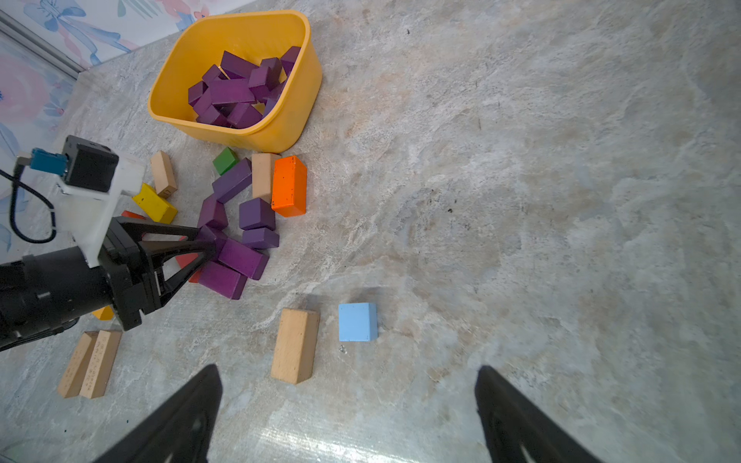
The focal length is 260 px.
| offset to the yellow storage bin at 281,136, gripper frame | 10 cm to the left, 4 cm up, 29 cm forward |
